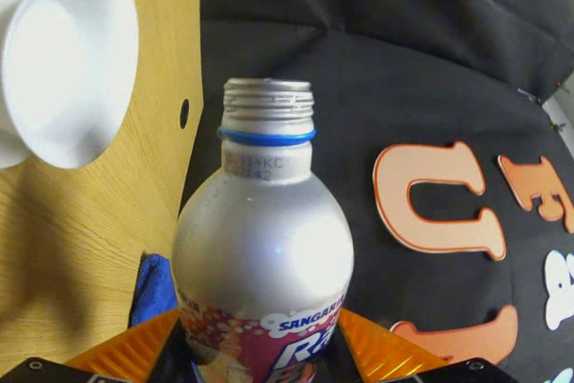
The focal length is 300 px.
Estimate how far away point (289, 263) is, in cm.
7.4
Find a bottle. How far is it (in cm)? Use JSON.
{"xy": [262, 247], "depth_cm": 7.5}
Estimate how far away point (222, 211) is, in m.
0.081
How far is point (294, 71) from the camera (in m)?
0.669
